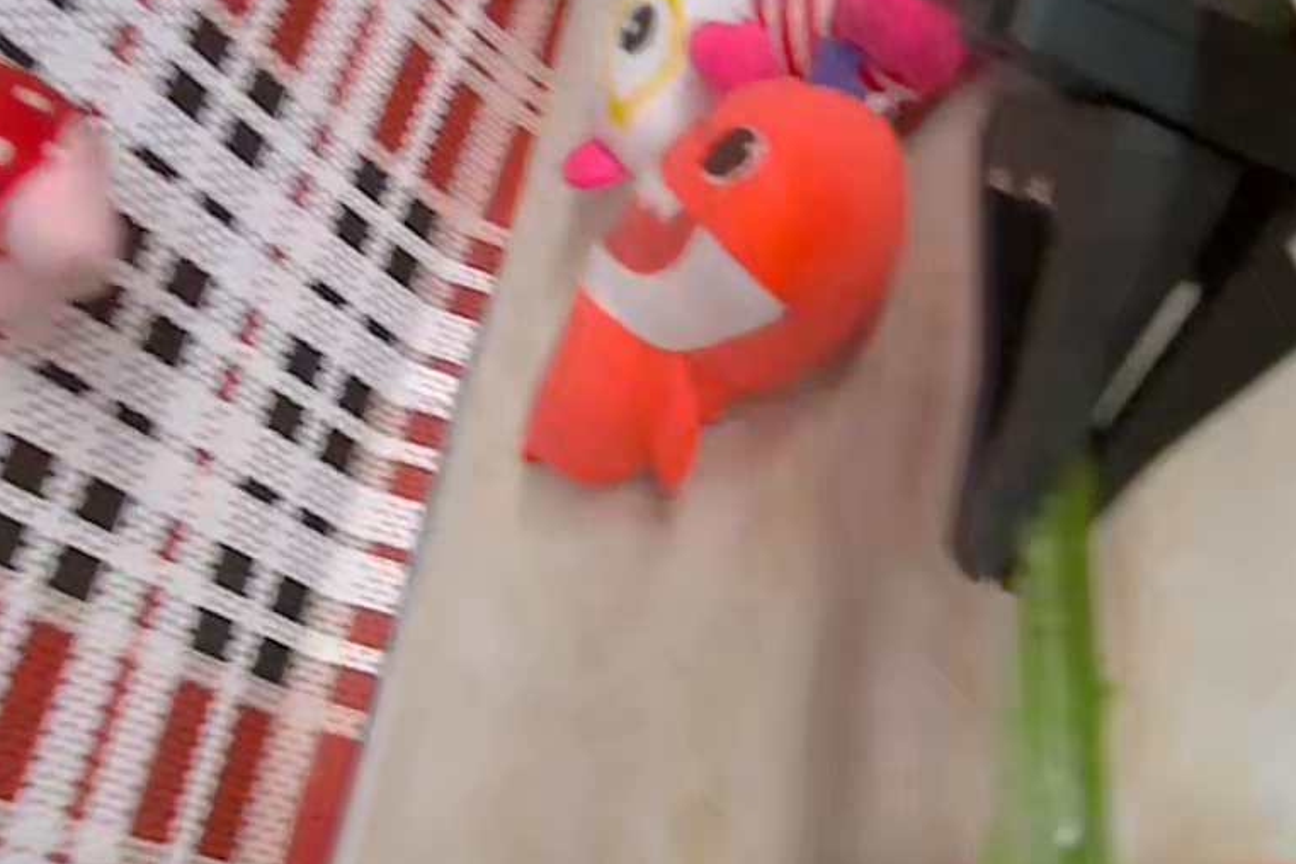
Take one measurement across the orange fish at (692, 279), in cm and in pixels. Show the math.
Physical size ≈ 9.1 cm
Edge pixels: (611, 233), (829, 359)
Size in the image = √((829 − 611)² + (359 − 233)²) = 252 px
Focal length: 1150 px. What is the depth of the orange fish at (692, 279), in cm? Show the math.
Depth = focal length × physical size ÷ size in the image = 1150 × 9.1 ÷ 252 = 41.5 cm
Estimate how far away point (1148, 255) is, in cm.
17.2
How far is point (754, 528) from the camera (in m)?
0.453
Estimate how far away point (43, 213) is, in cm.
37.7
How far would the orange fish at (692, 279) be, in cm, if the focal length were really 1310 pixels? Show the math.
Depth = focal length × physical size ÷ size in the image = 1310 × 9.1 ÷ 252 = 47.3 cm
